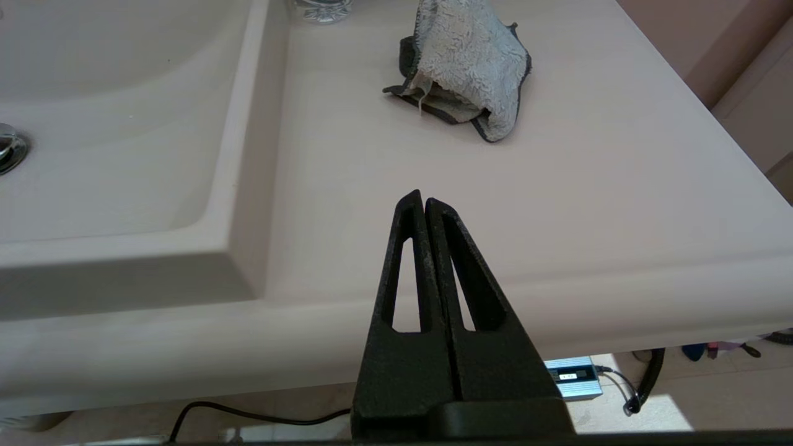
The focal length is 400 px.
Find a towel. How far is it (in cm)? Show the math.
Location: (468, 62)
Endpoints: (410, 35), (521, 87)
Size in the image = sqrt((521 - 410)^2 + (87 - 35)^2) = 123 px
Real size: about 9.5 cm
Distance from the camera = focal length * real size / size in the image = 400 * 9.5 / 123 = 30.9 cm
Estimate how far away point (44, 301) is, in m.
0.22
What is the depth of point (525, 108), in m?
0.34
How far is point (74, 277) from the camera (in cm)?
20.4
